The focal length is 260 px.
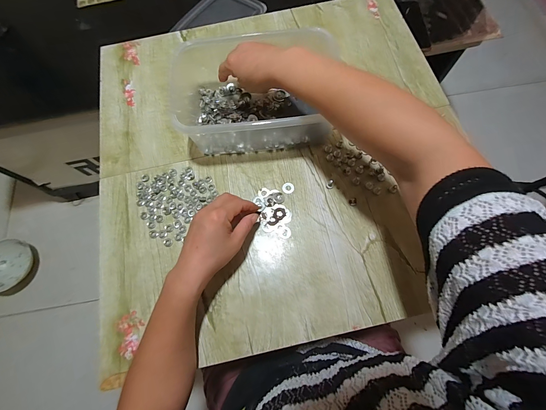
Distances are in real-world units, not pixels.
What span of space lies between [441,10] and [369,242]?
657 millimetres

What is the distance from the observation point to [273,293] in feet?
1.172

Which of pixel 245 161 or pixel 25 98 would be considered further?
pixel 25 98

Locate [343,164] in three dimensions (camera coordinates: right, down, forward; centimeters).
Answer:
(11.2, -6.5, 41.2)

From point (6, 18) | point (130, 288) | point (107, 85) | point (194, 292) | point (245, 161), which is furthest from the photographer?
point (6, 18)

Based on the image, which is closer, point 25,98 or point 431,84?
point 431,84

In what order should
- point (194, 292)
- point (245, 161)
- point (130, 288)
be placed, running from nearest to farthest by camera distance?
point (194, 292) → point (130, 288) → point (245, 161)

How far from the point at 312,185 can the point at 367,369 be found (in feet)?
0.811

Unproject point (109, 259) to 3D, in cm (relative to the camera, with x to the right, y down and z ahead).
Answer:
(-23.7, 8.0, 37.5)

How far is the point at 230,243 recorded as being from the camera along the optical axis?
0.321m

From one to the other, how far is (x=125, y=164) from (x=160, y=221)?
125 mm

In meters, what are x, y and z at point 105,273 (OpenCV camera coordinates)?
(-0.238, 0.097, 0.368)

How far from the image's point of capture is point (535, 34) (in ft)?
3.746

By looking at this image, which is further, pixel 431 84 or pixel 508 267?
pixel 431 84

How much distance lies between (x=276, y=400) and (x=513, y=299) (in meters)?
0.249

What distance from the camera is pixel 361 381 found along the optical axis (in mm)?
267

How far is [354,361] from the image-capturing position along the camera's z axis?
310 mm

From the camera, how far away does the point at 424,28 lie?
61.2 cm

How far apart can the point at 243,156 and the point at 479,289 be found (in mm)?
343

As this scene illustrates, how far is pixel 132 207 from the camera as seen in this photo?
1.325ft

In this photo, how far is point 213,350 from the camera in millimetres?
336

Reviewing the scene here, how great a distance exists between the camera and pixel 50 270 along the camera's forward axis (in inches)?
34.05

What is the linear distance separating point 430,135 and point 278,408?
310 millimetres
